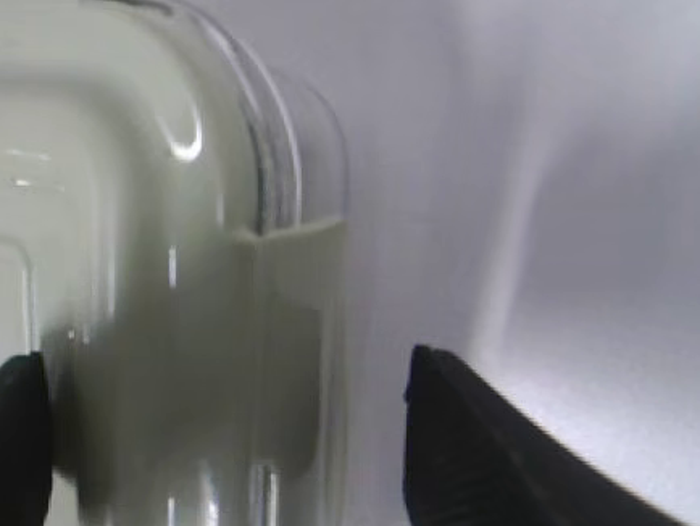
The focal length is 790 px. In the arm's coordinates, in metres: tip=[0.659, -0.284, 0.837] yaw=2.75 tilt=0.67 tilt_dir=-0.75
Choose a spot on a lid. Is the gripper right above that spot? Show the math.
Lid: pixel (121, 255)
Spot straight below the gripper: (228, 408)
Offset right in the image ≈ -0.006 m
Offset up in the image ≈ 0.027 m
Image right, in the arm's axes = (cos(yaw), sin(yaw)) = (cos(2.75), sin(2.75)) = (-0.924, 0.382)
Image up, in the arm's axes = (-sin(yaw), cos(yaw)) = (-0.382, -0.924)
Move = offset right × image right + offset up × image up = -0.006 × (-0.924, 0.382) + 0.027 × (-0.382, -0.924) = (-0.005, -0.027) m
Goal = tip + move = (0.659, -0.284) + (-0.005, -0.027) = (0.654, -0.311) m
Length of the move = √((-0.005)² + (-0.027)²) = 0.027 m
Lined up (within 0.02 m)? 0.027 ≥ 0.02, so no
